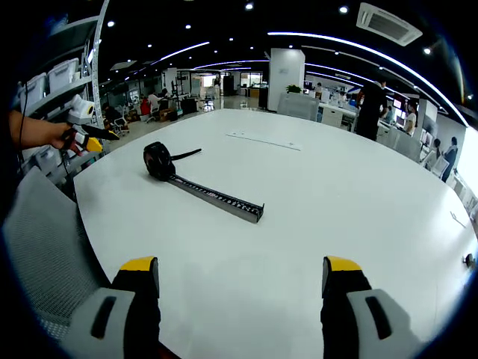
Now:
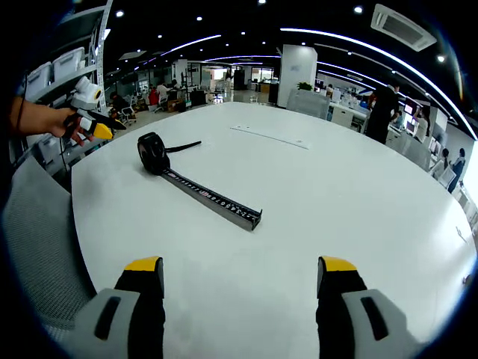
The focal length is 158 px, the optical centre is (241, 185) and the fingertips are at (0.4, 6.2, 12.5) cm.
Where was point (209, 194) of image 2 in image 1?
[216, 195]
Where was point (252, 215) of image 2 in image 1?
[255, 209]
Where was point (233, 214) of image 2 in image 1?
[239, 209]
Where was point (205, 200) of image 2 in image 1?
[213, 200]
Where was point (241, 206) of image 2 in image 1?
[246, 203]
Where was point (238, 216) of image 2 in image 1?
[244, 211]
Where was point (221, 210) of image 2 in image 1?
[227, 207]
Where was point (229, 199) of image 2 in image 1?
[234, 197]
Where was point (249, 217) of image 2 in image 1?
[253, 211]
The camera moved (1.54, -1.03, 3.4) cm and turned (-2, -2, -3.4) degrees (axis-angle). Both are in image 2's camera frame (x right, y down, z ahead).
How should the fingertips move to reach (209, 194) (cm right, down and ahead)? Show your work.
Same point in image 1: (216, 195)
Lens distortion: too large to triangulate
Depth by eye ~ 26.0 cm
Right of the camera = (x - centre x) * depth / focal length = (209 - 241) * 26.0 / 158 = -5.3 cm
Down from the camera = (y - centre y) * depth / focal length = (194 - 185) * 26.0 / 158 = 1.5 cm
Offset = (right, down, depth) - fingertips = (-5.3, 1.5, 26.0) - (0.4, 6.2, 12.5) = (-5.7, -4.7, 13.5) cm
Would closing now pinch that exact spot? no
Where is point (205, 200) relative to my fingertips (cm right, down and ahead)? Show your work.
Same point in image 1: (213, 200)
Lens distortion: small
With the camera's turn undone = (213, 200) rotated by (2, 2, 3.4) degrees = (218, 193)
Shift in x = 218 - 205 = 13 px
Pixels from centre = 218 - 241 = -23 px
Depth = (focal length * move right - pixels from centre * move ahead) / shift = (158 * 1.54 - (-23) * 3.4) / 13 = (243.32 - (-78.2)) / 13 = 321.52 / 13 = 24.7 cm
Right of the camera = (x - centre x) * depth / focal length = (205 - 241) * 24.7 / 158 = -5.6 cm
Down from the camera = (y - centre y) * depth / focal length = (200 - 185) * 24.7 / 158 = 2.3 cm
Offset = (right, down, depth) - fingertips = (-5.6, 2.3, 24.7) - (0.4, 6.2, 12.5) = (-6.0, -3.9, 12.2) cm
Would closing now pinch that exact spot? no
